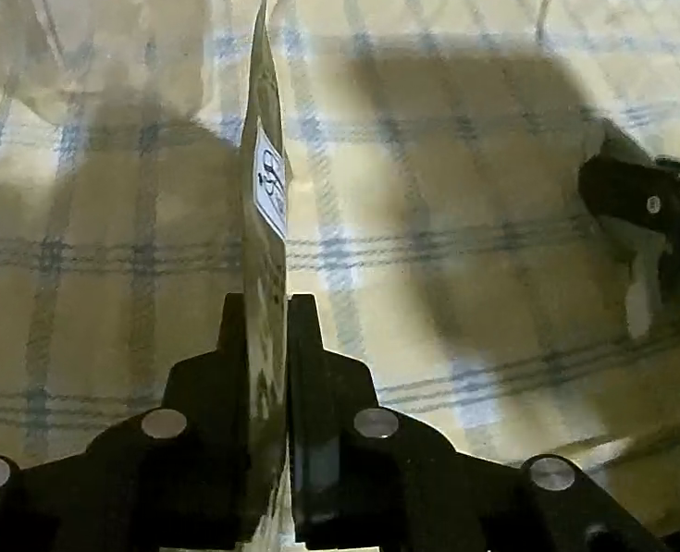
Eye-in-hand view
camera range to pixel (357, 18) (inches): 8.7
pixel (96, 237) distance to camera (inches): 6.4
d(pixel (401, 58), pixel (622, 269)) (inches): 4.6
